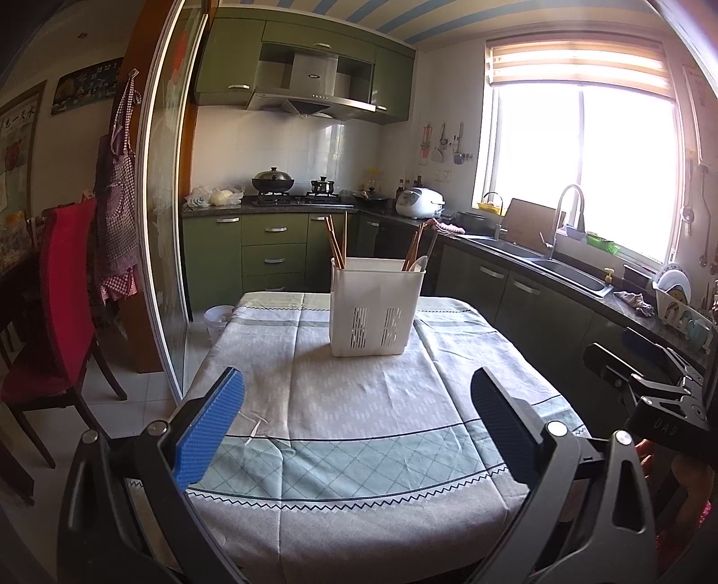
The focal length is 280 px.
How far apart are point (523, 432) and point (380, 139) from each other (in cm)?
281.8

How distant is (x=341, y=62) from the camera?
1.68 m

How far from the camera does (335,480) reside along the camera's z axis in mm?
247

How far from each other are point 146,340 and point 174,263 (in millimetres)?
487

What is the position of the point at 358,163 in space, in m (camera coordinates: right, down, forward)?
(0.016, -1.237, 2.410)

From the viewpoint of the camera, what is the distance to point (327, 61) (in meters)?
1.59

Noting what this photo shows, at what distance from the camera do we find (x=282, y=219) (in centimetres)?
177.5

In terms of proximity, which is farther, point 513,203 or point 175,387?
point 513,203

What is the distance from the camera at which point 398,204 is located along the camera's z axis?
5.932 feet

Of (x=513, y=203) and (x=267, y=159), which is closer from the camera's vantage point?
(x=513, y=203)

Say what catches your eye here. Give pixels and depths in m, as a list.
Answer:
- cloth-covered table (359, 449): 0.291 m

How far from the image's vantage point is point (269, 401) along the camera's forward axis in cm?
34.6

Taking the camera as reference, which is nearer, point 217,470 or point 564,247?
point 217,470

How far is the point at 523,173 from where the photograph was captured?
1452 mm

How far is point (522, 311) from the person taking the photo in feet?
3.16

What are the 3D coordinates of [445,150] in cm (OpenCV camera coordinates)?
(68.8, -111.4, 186.4)

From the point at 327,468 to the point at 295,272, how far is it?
1808 mm

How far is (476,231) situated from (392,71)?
1.57 meters
